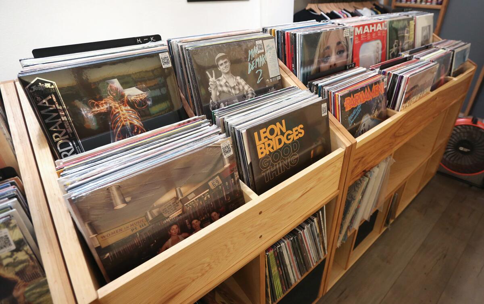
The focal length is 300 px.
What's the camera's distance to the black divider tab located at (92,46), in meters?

Around 0.783 meters.

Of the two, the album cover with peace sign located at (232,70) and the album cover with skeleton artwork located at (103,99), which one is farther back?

The album cover with peace sign.

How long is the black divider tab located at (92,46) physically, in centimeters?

Around 33.7 centimeters.

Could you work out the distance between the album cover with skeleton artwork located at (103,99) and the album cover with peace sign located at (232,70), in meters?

Around 0.343 meters.

